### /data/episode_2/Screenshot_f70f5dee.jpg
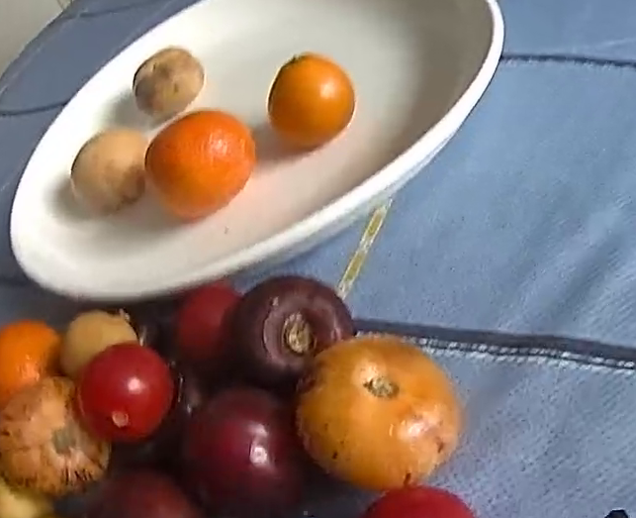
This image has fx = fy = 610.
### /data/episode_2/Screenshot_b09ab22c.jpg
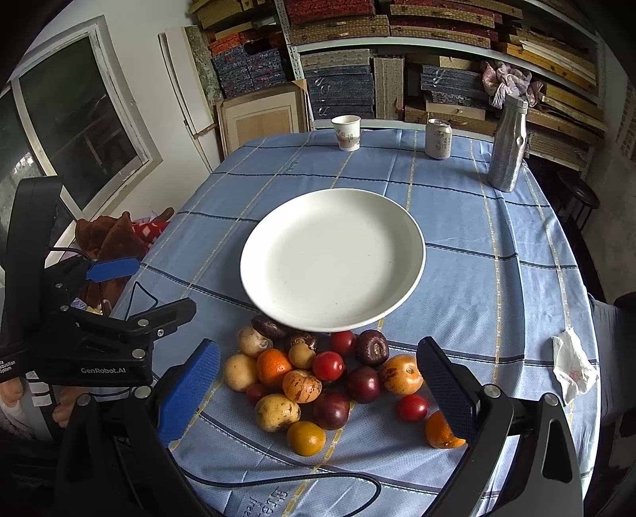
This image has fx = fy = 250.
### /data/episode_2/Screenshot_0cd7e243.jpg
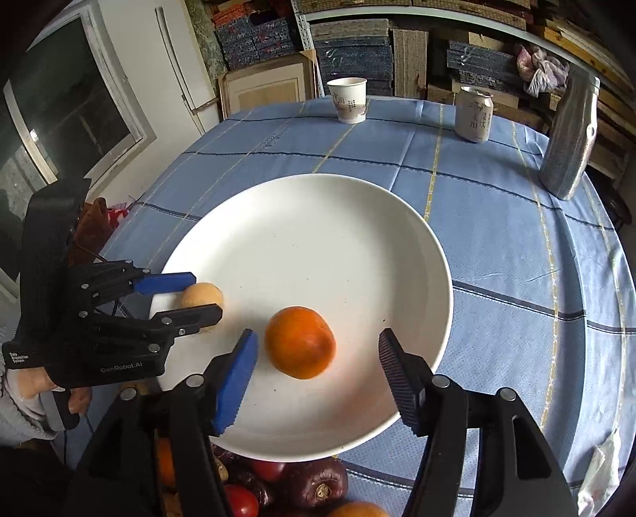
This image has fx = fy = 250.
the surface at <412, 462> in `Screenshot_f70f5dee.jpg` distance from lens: 144 mm
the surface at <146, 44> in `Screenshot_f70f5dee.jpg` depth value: 377 mm
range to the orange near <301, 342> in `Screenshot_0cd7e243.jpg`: 140 mm
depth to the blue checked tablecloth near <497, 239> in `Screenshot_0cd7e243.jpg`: 206 mm
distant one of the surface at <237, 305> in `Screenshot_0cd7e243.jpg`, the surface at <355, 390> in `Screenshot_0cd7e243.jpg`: the surface at <237, 305> in `Screenshot_0cd7e243.jpg`
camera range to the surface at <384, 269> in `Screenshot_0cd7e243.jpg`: 202 mm
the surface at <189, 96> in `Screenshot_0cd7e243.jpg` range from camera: 1033 mm
